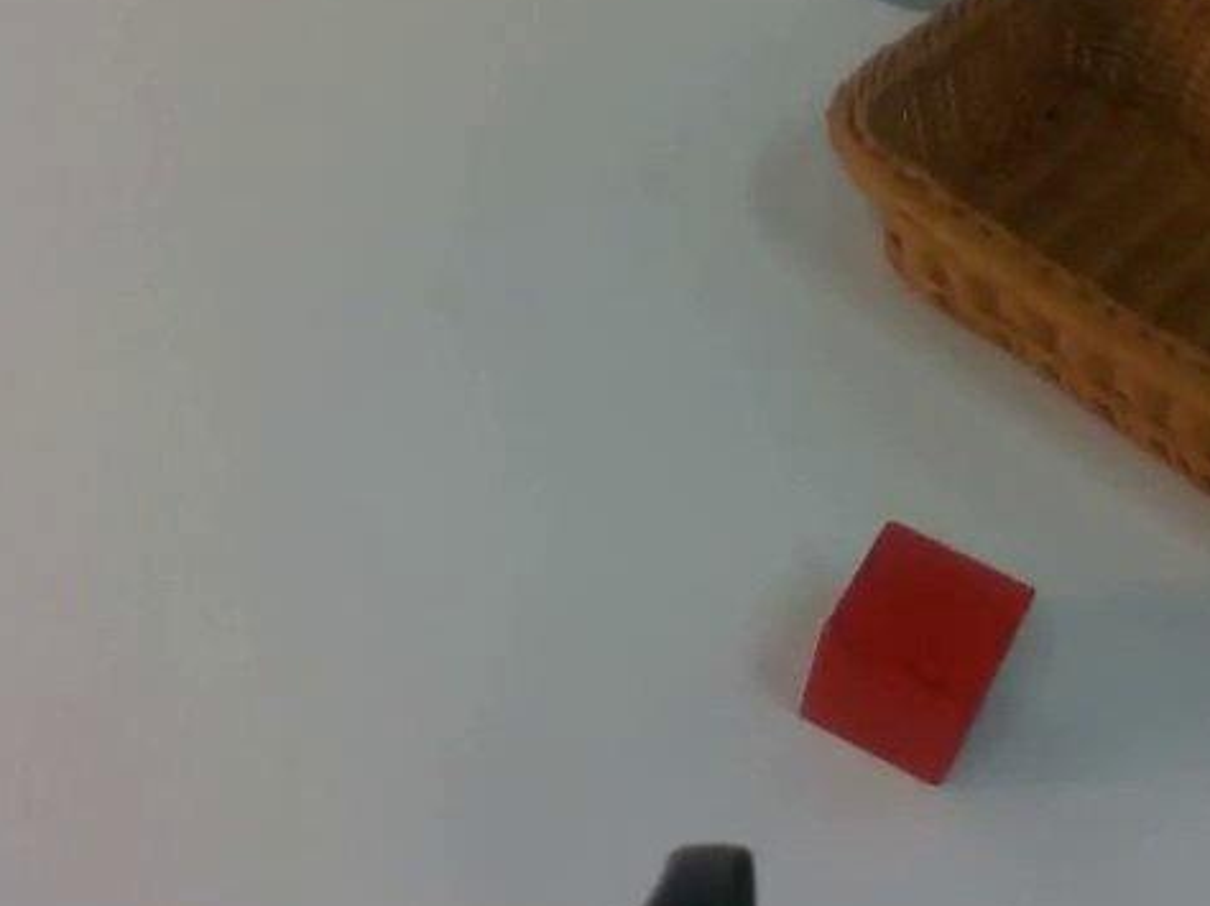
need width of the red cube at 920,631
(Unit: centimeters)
4.8 centimeters.
